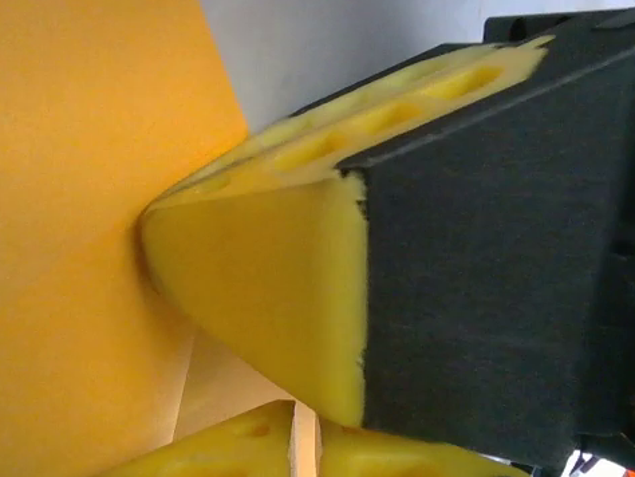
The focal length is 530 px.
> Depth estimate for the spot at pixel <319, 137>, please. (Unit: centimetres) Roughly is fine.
8 centimetres.
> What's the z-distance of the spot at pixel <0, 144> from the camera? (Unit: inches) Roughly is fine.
3 inches.
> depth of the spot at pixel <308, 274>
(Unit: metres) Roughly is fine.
0.06 metres.
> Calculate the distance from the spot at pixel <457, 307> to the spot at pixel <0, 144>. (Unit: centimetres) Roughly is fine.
6 centimetres.
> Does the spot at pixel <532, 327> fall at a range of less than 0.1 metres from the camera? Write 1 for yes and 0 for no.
1
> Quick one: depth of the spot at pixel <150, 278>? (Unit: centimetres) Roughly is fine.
9 centimetres.
